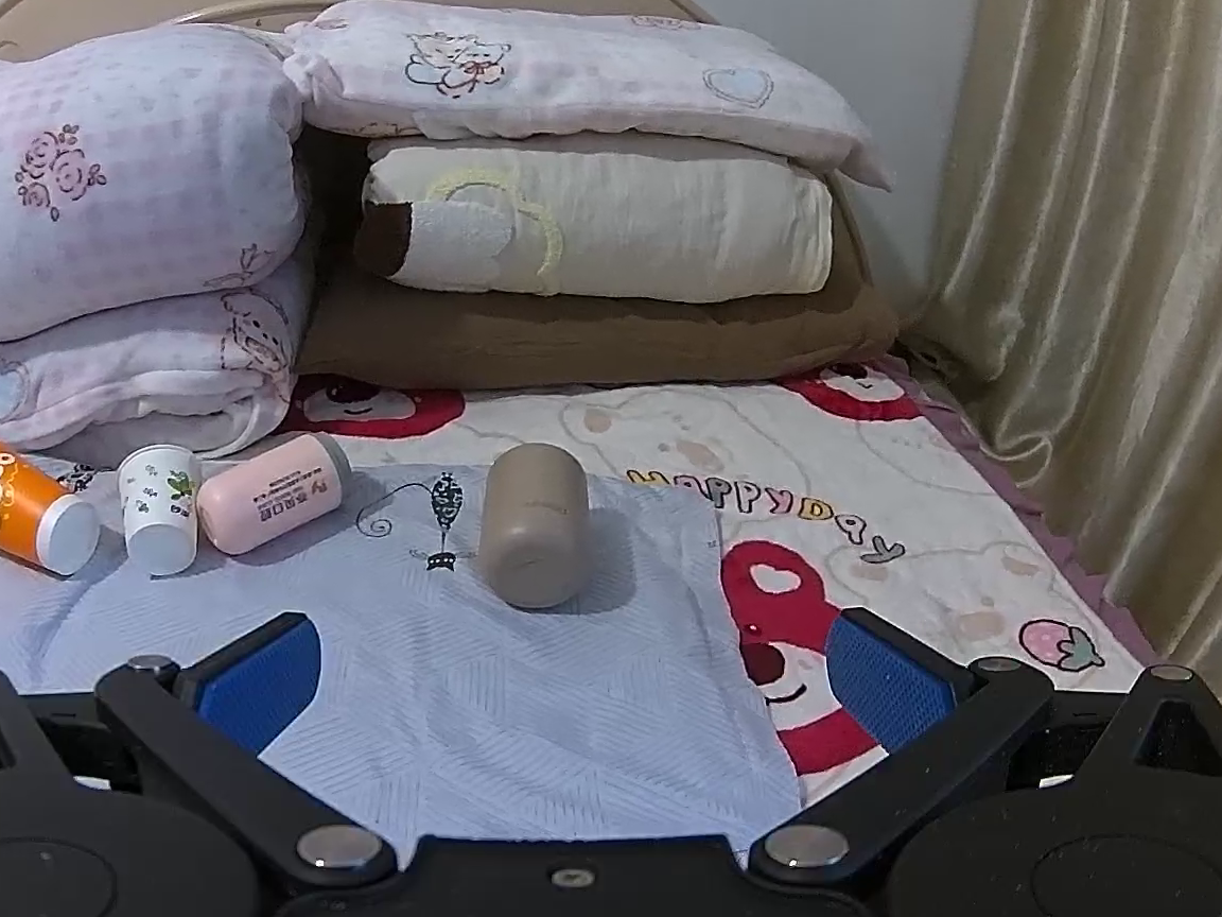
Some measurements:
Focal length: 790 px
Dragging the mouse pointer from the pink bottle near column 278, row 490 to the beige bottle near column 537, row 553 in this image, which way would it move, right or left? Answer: Right
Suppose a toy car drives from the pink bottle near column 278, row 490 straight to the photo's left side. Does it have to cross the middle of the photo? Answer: No
